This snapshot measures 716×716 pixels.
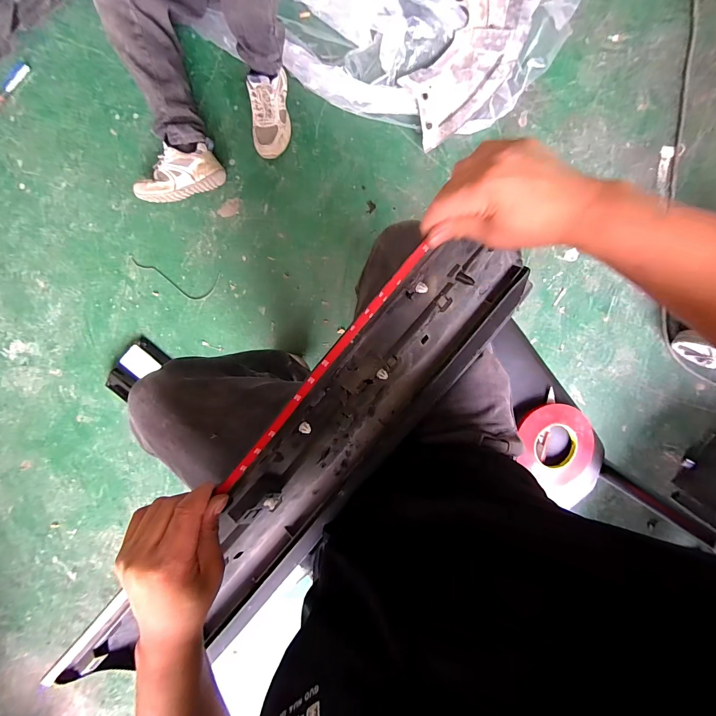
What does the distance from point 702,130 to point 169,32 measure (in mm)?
1494

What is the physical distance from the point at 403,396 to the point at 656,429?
103.6cm

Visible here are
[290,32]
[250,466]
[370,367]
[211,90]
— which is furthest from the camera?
[211,90]

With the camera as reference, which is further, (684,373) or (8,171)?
(8,171)

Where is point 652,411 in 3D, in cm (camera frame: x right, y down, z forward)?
(89.5, 16.3, 102.6)

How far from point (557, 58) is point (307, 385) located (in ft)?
4.001

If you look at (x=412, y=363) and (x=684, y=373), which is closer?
(x=412, y=363)

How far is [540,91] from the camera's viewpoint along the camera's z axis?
96.5 centimetres

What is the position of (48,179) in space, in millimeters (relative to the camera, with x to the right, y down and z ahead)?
(-1014, -583, 1104)

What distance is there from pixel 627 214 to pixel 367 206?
0.871 meters

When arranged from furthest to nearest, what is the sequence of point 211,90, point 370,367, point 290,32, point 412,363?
1. point 211,90
2. point 290,32
3. point 412,363
4. point 370,367

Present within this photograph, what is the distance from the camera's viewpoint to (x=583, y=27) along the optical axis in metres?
0.938

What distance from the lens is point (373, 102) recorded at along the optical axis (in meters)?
0.953

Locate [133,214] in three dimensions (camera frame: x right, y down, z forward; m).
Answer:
(-0.732, -0.466, 1.099)

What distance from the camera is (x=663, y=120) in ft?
3.096

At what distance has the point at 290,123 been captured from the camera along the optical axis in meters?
1.009

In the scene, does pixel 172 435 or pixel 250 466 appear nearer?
pixel 250 466

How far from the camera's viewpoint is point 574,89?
0.952m

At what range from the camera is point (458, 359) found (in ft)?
1.538

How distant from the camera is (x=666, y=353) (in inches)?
39.67

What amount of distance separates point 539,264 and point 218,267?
99.3 centimetres

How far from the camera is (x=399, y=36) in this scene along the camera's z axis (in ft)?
3.047

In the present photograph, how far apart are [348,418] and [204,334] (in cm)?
86.5
